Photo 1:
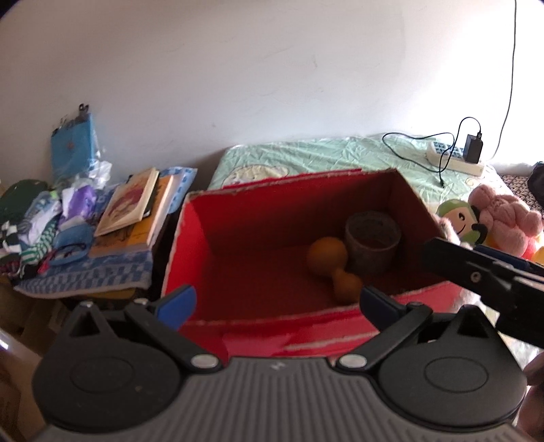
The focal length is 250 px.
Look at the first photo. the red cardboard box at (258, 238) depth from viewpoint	0.38 metres
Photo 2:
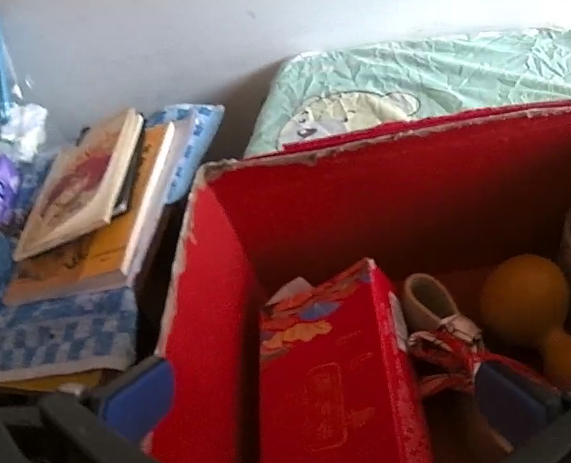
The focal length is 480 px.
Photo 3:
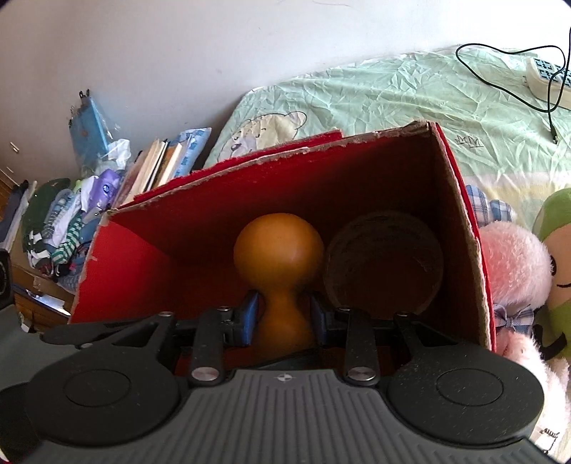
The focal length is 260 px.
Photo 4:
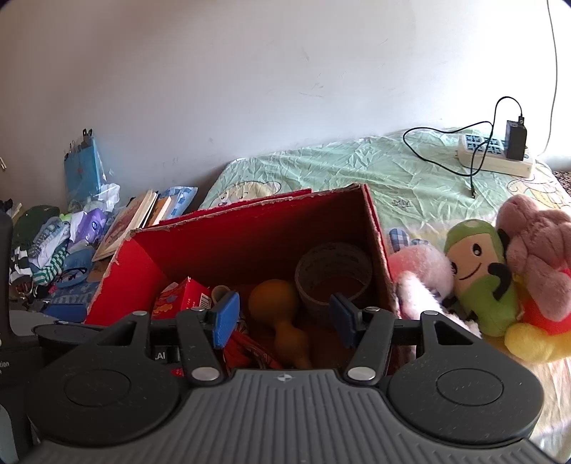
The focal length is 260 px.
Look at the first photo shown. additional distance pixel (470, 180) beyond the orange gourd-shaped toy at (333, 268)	0.16 metres
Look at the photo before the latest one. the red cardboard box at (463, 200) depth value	0.09 metres
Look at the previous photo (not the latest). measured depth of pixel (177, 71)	0.50 metres
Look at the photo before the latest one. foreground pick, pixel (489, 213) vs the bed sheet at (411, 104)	Pixel (489, 213)
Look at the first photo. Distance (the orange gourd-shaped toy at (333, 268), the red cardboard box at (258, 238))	0.12 metres
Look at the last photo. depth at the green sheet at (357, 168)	0.50 metres
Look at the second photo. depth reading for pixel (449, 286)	0.32 metres
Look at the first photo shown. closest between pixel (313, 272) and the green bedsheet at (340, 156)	Pixel (313, 272)
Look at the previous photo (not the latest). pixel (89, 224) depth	0.55 metres
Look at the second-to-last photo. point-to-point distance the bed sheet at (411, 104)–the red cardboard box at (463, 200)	0.28 metres
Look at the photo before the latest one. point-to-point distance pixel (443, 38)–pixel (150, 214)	0.53 metres
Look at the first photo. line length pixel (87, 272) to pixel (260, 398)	0.55 metres
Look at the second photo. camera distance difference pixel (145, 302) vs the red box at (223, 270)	0.16 metres
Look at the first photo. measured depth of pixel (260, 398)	0.05 metres
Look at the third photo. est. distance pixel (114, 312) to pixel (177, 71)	0.53 metres
